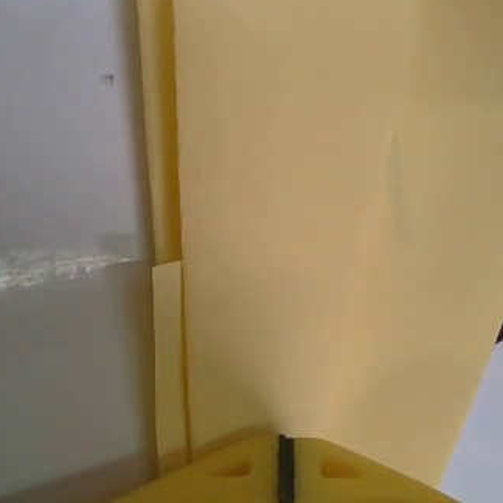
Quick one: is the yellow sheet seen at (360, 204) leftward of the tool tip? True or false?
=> false
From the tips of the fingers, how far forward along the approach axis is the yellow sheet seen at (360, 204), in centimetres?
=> about 3.4cm
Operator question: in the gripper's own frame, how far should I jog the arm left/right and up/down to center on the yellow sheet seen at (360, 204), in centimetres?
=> right: 1.4cm, up: 3.0cm
